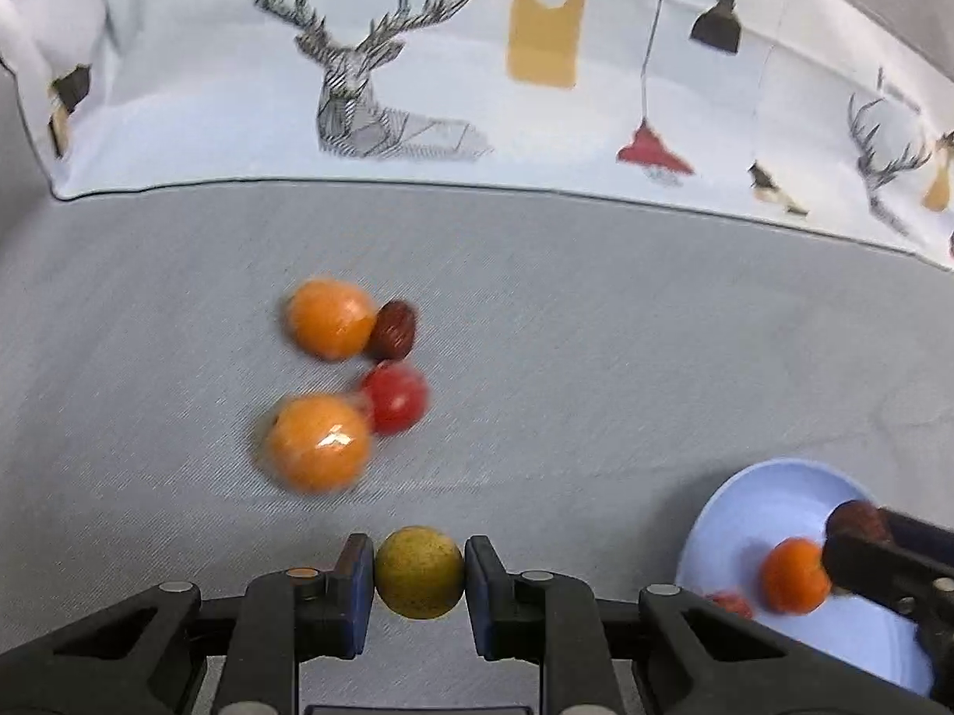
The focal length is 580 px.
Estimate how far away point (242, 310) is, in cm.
27.4
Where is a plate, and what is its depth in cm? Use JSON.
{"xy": [779, 499], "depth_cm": 25.8}
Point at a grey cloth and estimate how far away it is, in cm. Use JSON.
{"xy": [47, 386], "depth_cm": 23.2}
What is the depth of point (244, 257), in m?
0.293
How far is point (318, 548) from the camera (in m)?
0.220
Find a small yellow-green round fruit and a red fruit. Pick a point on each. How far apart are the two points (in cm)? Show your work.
Small yellow-green round fruit: pixel (420, 565), depth ≈ 13.2 cm
Red fruit: pixel (398, 393), depth ≈ 23.9 cm
Difference across the image ≈ 4.4 cm
Depth difference = 23.9 - 13.2 = 10.7 cm
Distance = √(difference across the image² + depth difference²) = √(4.4² + 10.7²) = 11.6 cm
